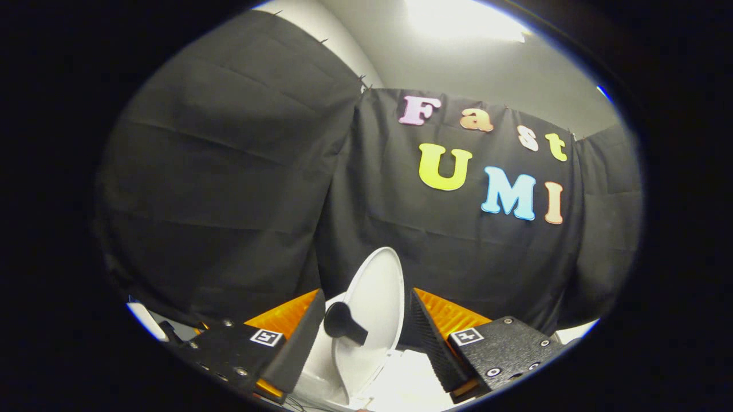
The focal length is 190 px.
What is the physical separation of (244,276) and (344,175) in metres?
0.84

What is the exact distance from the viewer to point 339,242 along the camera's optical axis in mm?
1030

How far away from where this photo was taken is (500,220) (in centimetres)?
85.5

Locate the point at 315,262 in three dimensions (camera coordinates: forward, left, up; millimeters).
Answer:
(1033, 332, -328)

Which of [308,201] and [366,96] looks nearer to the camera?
[308,201]

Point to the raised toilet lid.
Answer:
(374,304)

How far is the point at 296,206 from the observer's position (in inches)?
35.21

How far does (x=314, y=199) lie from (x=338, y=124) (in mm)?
598

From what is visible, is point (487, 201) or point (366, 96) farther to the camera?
point (366, 96)

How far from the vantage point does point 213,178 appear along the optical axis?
522 mm

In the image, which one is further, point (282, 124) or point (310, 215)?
point (310, 215)

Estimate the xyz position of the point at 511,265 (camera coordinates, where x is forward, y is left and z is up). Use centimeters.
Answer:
(79.5, -77.8, -33.0)

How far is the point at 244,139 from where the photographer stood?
60.2cm

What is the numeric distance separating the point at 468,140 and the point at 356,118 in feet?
2.56

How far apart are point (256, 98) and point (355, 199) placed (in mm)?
838

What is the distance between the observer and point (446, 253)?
36.05 inches

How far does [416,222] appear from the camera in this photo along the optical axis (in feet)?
3.24

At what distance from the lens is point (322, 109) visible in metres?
0.94
